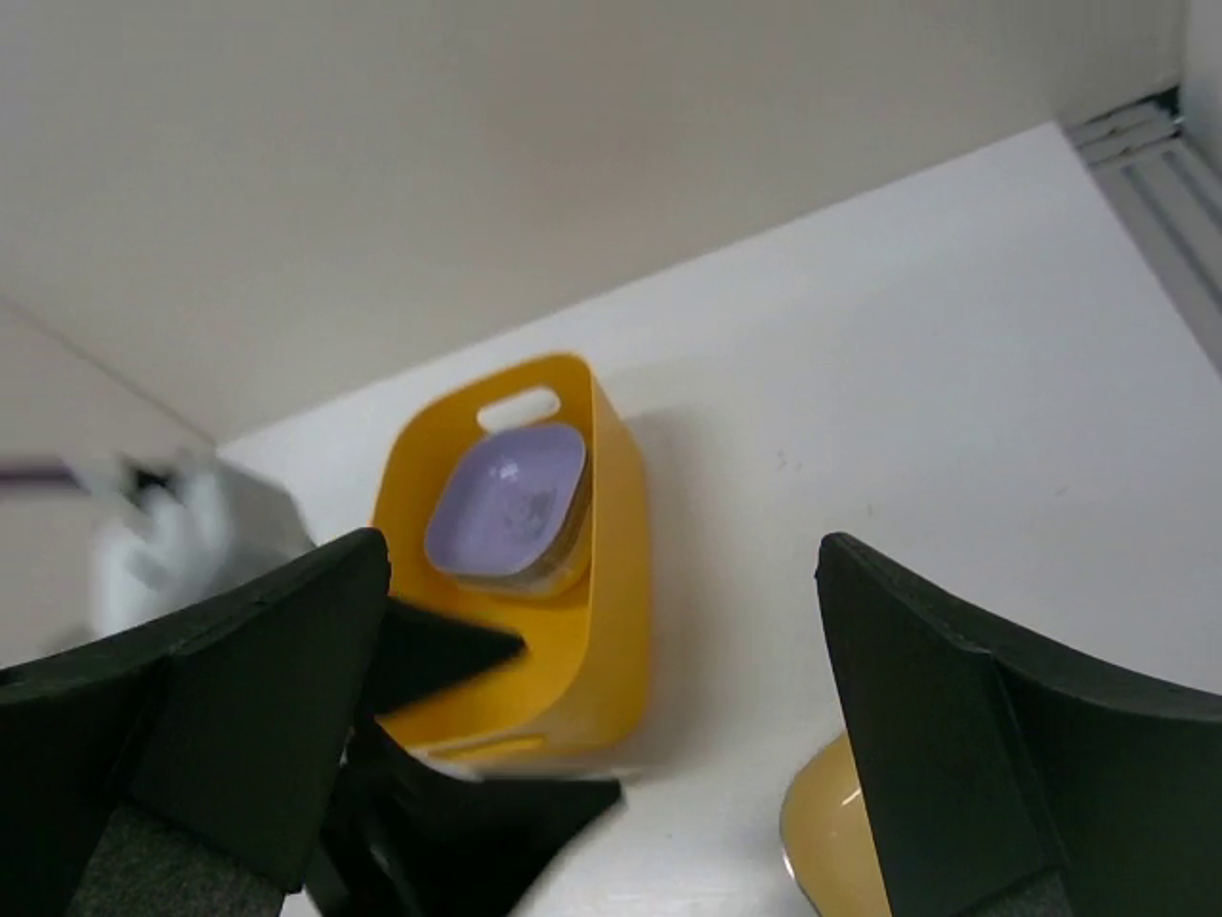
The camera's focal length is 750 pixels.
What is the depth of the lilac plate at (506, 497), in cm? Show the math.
Actual span ≈ 13.6 cm
Opposite edges: (477, 575), (533, 426)
Span in pixels = √((533 - 477)² + (575 - 426)²) = 159 px
Distance from the camera = focal length × actual span / span in pixels = 750 × 13.6 / 159 = 64.2 cm
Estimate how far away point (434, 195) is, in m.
0.742
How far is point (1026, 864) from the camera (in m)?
0.072
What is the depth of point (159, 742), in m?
0.078
